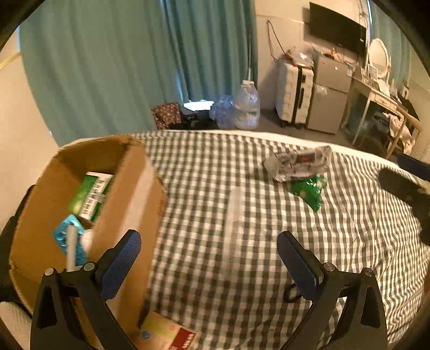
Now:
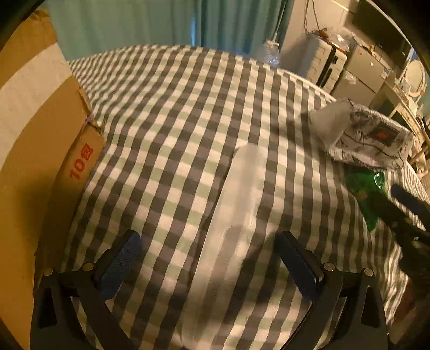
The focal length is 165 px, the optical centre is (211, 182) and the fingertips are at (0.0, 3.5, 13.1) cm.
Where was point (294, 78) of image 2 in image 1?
[256, 138]
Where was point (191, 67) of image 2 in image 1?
[199, 149]
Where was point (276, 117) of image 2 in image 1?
[248, 169]
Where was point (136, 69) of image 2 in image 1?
[167, 152]
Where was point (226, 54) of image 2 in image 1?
[216, 136]
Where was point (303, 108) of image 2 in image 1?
[262, 158]
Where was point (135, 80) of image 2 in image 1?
[170, 160]
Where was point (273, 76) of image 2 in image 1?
[244, 144]
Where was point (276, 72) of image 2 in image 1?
[245, 140]
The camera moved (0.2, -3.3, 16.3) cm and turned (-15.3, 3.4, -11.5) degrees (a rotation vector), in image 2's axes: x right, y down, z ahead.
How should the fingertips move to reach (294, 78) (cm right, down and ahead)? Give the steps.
Match in image 1: (256, 138)
Lens distortion: too large to triangulate
Depth ≈ 17.3 cm
Right of the camera ≈ 11.6 cm
Down from the camera ≈ -14.5 cm
Offset = (right, down, depth) - fingertips = (11.6, -14.5, 17.3) - (0.0, 3.5, 13.1) = (11.6, -18.0, 4.2) cm
Would the fingertips close on that exact spot? no
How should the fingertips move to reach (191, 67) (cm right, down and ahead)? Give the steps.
Match in image 1: (199, 149)
Lens distortion: too large to triangulate
Depth ≈ 16.6 cm
Right of the camera ≈ -2.5 cm
Down from the camera ≈ -14.1 cm
Offset = (right, down, depth) - fingertips = (-2.5, -14.1, 16.6) - (0.0, 3.5, 13.1) = (-2.5, -17.6, 3.5) cm
Would the fingertips close on that exact spot? no
